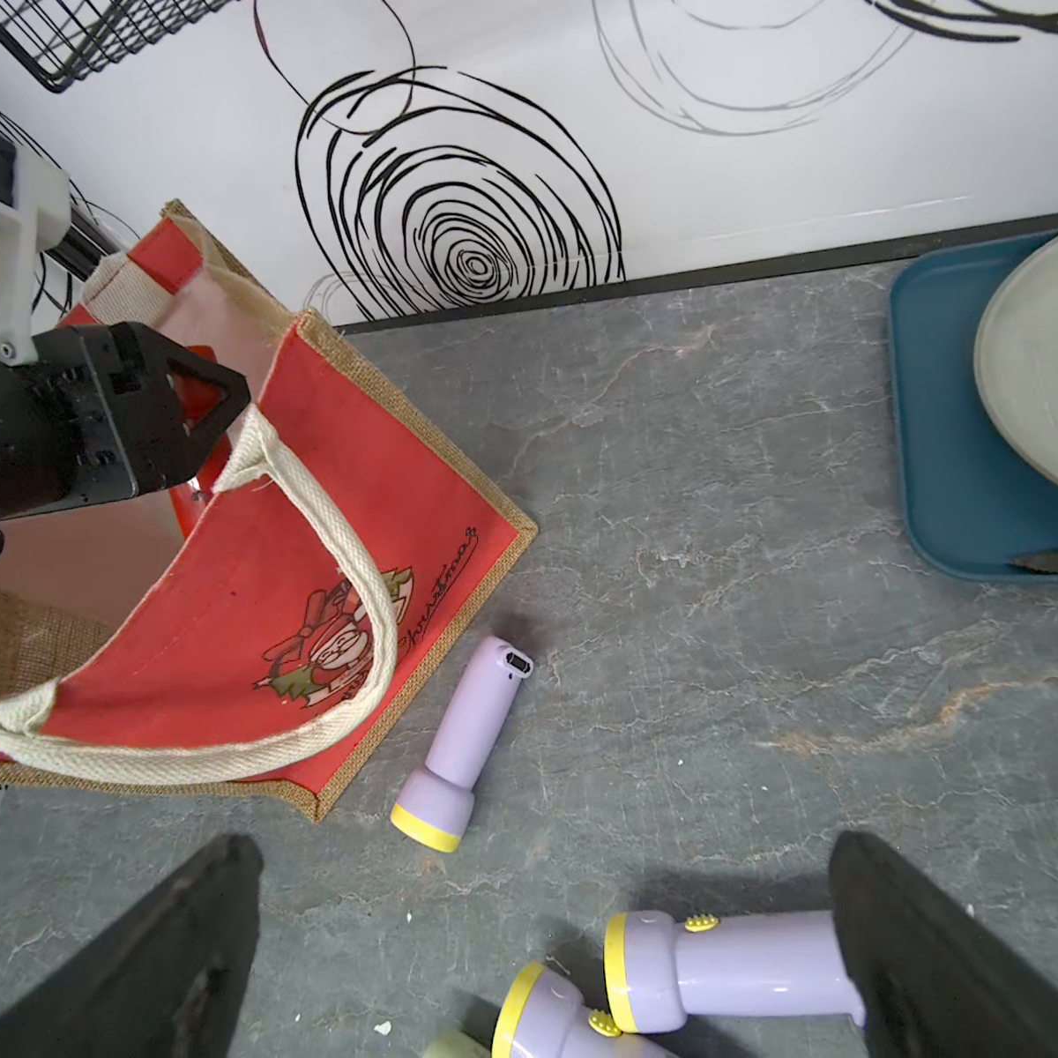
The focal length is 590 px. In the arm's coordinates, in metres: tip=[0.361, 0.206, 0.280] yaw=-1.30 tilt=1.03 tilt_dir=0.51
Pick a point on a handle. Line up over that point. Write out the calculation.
Handle: pixel (382, 623)
Going straight down, the gripper lands at: (735, 884)
Gap right in the image: about -0.138 m
Gap up in the image: about 0.101 m
Image right, in the arm's axes = (cos(yaw), sin(yaw)) = (cos(-1.30), sin(-1.30)) = (0.267, -0.964)
Image up, in the arm's axes = (-sin(yaw), cos(yaw)) = (0.964, 0.267)
Move = gap right * image right + gap up * image up = -0.138 * (0.267, -0.964) + 0.101 * (0.964, 0.267) = (0.061, 0.160) m
Target = tip + move = (0.361, 0.206) + (0.061, 0.160) = (0.422, 0.366) m
Length of the move = sqrt(0.061^2 + 0.160^2) = 0.171 m
Already lined up (within 0.02 m)? 0.171 >= 0.02, so no
